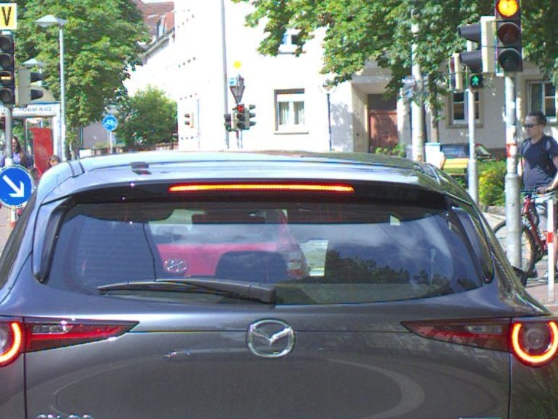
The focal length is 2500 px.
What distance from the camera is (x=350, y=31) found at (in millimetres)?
74897

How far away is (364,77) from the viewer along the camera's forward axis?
75.0 metres

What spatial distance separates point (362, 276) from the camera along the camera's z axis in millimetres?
6644

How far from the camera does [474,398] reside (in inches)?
240
